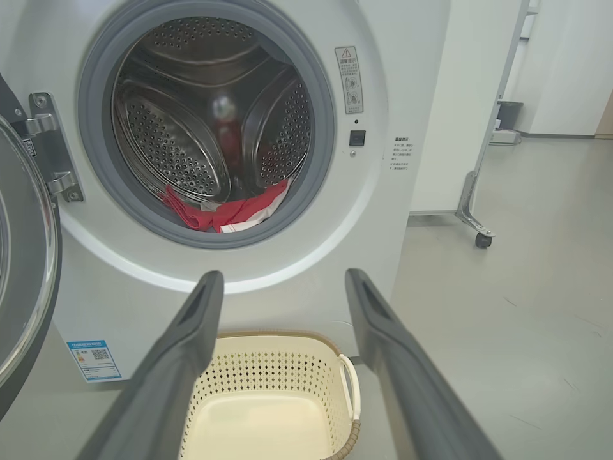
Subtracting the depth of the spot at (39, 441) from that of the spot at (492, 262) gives 0.642 metres.
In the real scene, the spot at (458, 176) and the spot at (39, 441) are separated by 1.386 metres, point to point.
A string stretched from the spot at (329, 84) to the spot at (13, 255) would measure 0.404 metres.
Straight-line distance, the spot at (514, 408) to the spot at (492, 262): 0.598 metres.
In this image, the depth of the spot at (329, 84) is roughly 0.414 metres.
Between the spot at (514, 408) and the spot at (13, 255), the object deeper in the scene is the spot at (514, 408).
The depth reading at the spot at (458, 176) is 1.218 metres.
